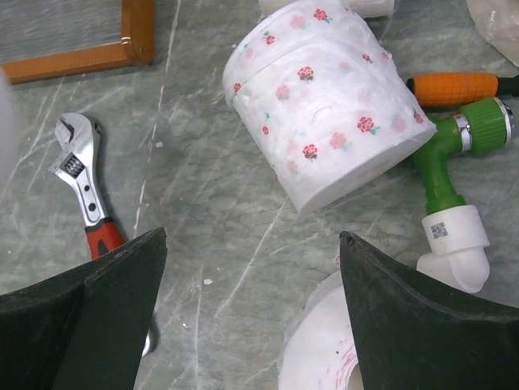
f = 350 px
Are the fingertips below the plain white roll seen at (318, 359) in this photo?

No.

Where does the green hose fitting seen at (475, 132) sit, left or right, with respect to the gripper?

From what I can see, right.

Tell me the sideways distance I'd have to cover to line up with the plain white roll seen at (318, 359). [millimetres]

It's 35 millimetres right.

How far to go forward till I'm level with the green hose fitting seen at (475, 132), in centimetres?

Looks like 11.6 centimetres.

